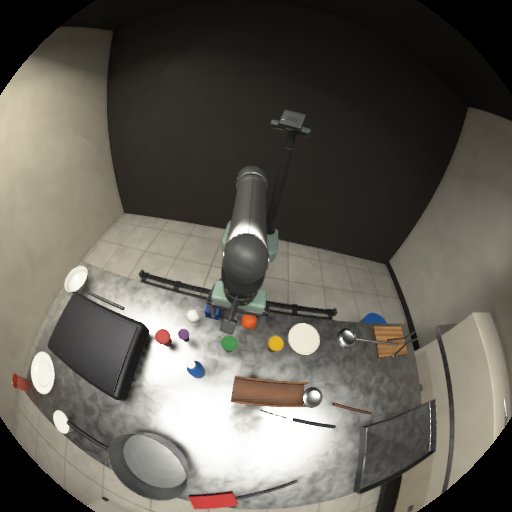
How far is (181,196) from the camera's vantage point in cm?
221.0

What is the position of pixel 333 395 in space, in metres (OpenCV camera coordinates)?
(0.324, 0.583, 0.555)

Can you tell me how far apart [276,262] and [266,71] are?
2.166 m

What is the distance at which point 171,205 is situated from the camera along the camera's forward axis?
2323 millimetres

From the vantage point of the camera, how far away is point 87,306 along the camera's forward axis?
0.536 meters

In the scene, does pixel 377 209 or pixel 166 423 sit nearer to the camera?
pixel 166 423

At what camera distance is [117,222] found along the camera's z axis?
229.9cm

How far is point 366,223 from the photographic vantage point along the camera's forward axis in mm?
2144

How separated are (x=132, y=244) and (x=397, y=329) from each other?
9.359ft

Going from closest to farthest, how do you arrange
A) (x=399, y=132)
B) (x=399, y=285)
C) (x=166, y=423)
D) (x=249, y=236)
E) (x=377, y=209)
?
(x=249, y=236) → (x=166, y=423) → (x=399, y=132) → (x=377, y=209) → (x=399, y=285)

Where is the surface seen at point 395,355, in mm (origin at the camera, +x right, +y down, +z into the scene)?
(759, 541, 680)

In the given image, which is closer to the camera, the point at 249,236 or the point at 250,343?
the point at 249,236

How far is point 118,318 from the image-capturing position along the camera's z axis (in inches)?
21.99

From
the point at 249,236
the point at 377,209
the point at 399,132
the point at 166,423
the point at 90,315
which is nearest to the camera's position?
the point at 249,236

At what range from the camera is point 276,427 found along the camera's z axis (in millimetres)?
455

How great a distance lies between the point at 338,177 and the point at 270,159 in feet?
2.613

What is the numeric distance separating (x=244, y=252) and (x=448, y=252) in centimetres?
258.7

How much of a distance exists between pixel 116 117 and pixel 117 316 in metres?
2.519

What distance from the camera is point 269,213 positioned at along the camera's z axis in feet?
3.353

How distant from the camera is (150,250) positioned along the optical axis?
2.035 metres

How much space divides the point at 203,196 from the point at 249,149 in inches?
33.54

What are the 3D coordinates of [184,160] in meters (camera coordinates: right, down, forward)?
(-0.852, -1.138, 1.850)

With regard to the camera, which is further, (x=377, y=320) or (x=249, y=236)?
(x=377, y=320)
